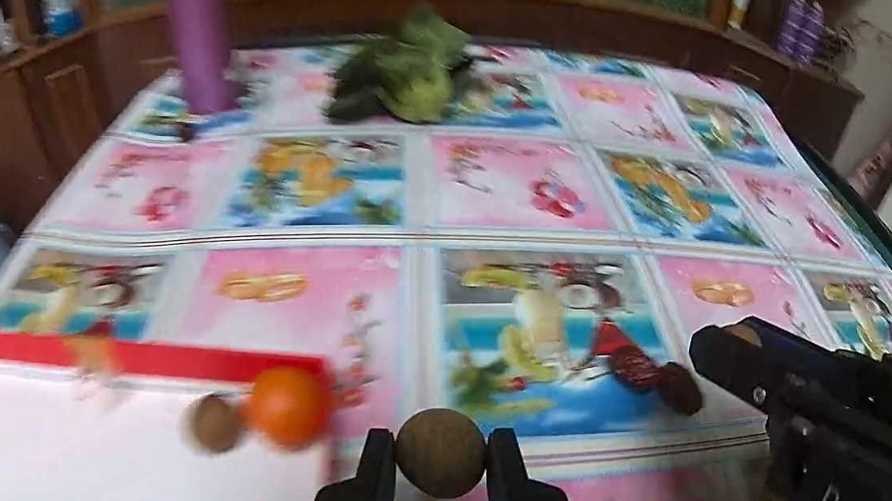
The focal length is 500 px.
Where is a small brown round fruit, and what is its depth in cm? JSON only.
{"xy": [440, 449], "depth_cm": 11.1}
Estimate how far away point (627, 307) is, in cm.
27.6
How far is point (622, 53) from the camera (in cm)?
116.2
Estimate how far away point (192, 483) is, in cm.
18.3
